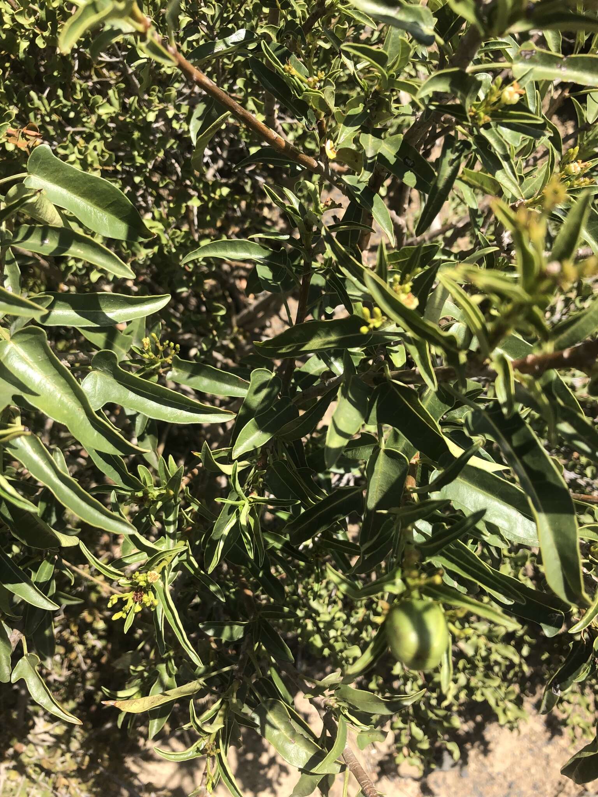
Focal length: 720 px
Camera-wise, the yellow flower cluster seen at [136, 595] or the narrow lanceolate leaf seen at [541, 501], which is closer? The narrow lanceolate leaf, it seems.
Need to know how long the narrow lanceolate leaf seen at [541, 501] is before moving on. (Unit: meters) Probably 0.059 m.
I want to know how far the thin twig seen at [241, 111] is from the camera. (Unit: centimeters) It's 26.5 cm away.
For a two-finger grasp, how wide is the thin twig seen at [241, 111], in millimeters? Approximately 5 mm.
